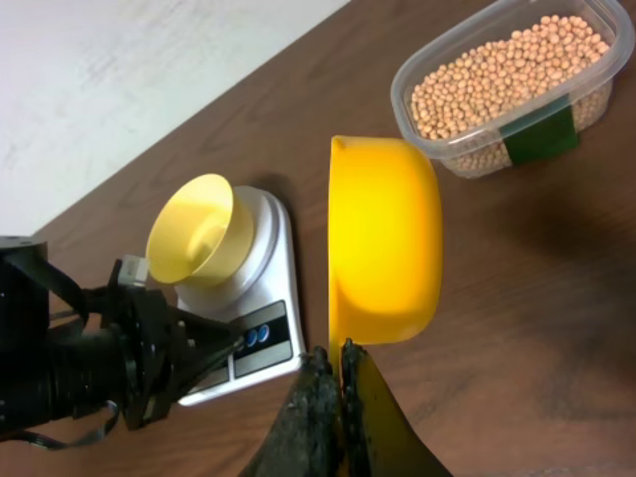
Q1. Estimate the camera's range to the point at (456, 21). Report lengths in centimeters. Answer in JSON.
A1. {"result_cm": 46.0}

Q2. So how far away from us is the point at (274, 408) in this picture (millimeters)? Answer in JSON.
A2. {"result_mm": 371}

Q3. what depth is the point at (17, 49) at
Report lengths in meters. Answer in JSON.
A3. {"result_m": 0.606}

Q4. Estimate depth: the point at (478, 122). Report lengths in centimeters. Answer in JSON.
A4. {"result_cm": 31.4}

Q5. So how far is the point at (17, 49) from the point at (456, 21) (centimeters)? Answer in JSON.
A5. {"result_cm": 59.2}

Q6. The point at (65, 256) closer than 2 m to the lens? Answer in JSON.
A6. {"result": true}

